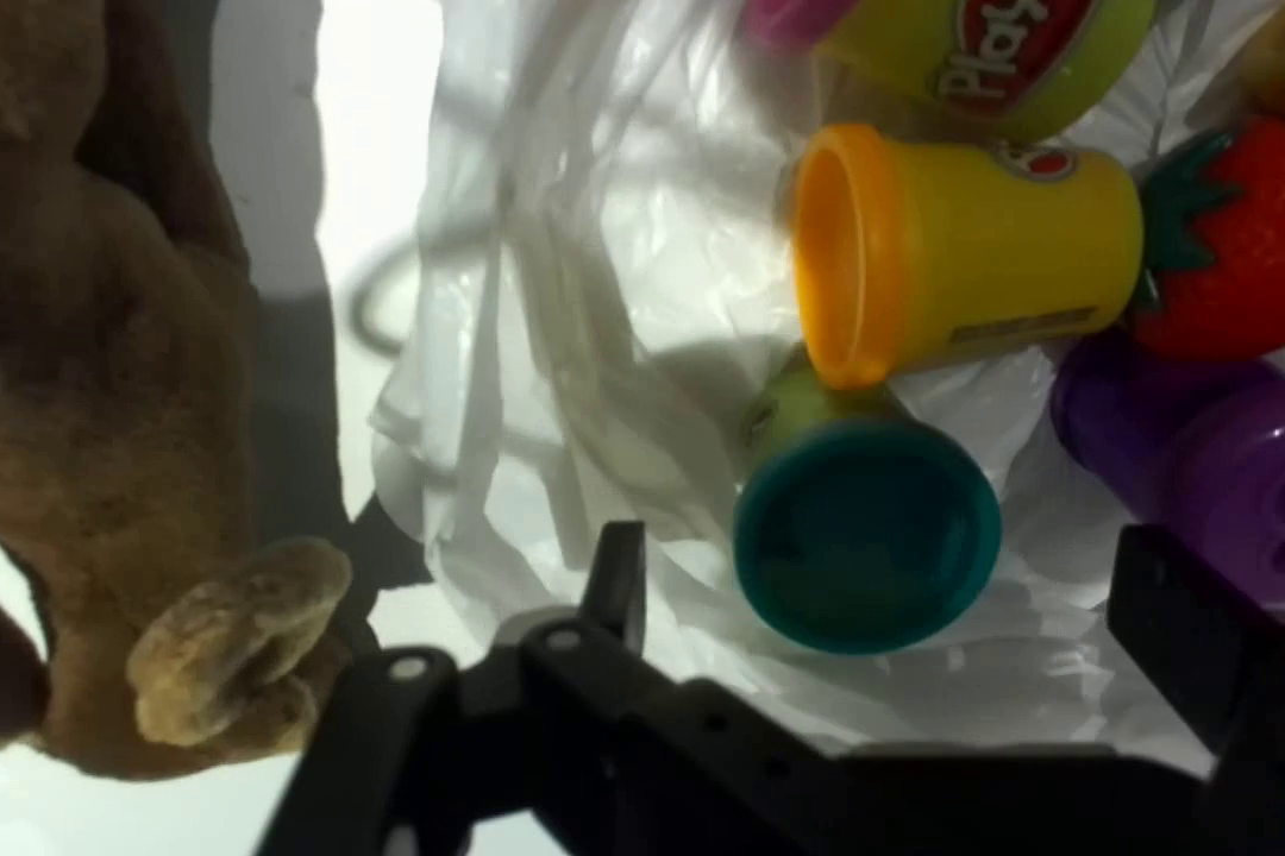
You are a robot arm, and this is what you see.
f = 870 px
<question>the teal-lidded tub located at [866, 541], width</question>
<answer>5.0 cm</answer>
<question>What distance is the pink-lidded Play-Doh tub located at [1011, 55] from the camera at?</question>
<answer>14.3 cm</answer>
